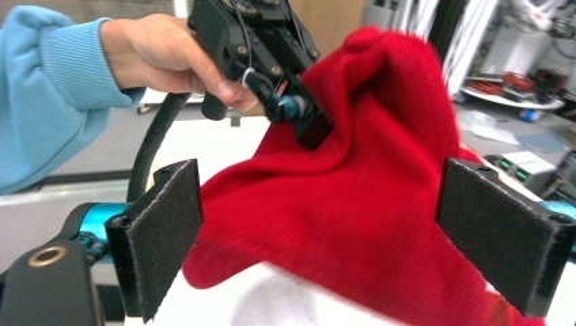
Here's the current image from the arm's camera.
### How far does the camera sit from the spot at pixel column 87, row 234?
6.6 centimetres.

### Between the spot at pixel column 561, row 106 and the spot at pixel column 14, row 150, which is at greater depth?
The spot at pixel column 561, row 106.

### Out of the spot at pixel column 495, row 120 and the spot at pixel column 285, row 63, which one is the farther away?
The spot at pixel column 495, row 120.

